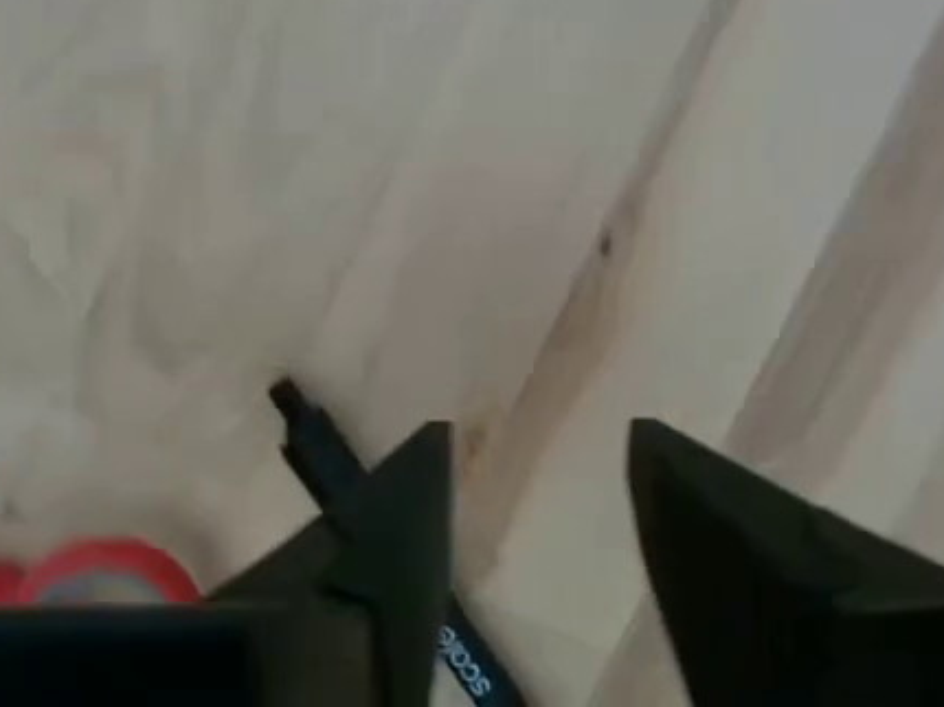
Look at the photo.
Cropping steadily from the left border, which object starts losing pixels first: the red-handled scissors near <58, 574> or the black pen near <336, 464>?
the red-handled scissors
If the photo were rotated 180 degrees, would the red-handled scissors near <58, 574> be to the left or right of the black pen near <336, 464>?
right
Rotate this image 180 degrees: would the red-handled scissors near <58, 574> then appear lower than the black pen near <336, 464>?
no
